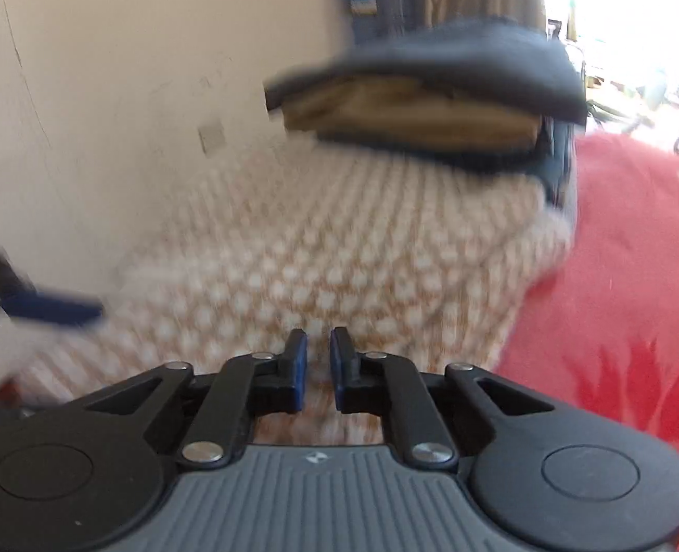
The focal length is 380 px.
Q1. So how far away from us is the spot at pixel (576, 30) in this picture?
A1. Somewhere near 145.7 cm.

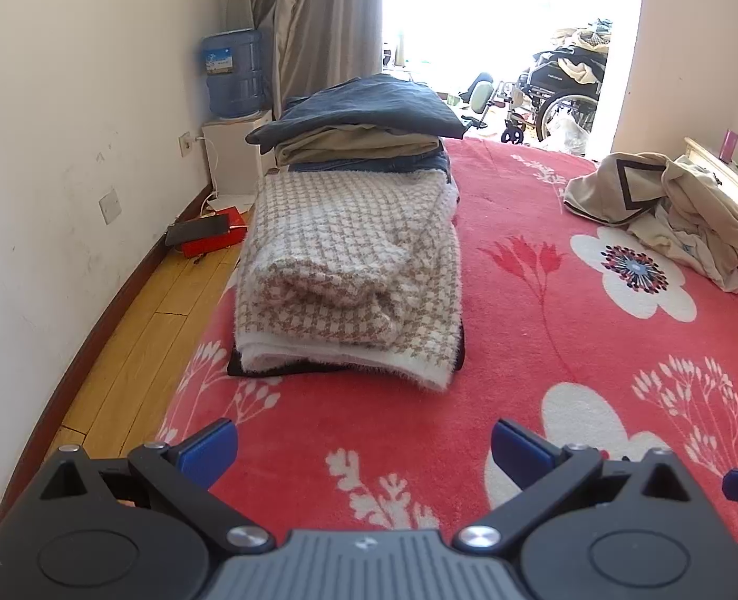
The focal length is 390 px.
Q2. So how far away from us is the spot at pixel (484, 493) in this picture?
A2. Somewhere near 27.2 cm.

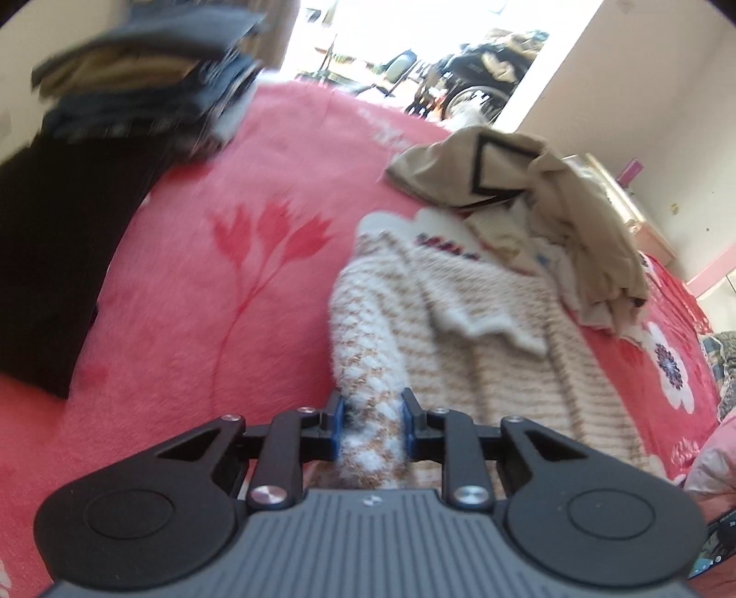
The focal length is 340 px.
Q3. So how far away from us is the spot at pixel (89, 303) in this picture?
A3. Somewhere near 18.5 cm.

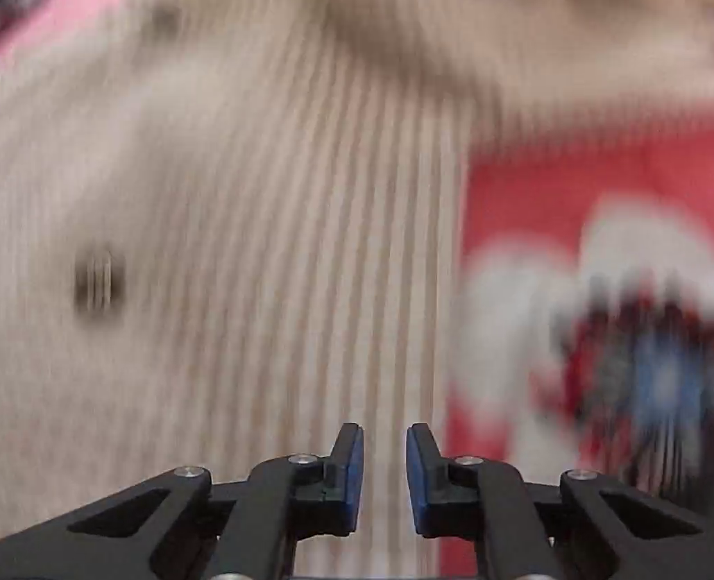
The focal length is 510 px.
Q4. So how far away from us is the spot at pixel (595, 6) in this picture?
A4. Somewhere near 38.1 cm.

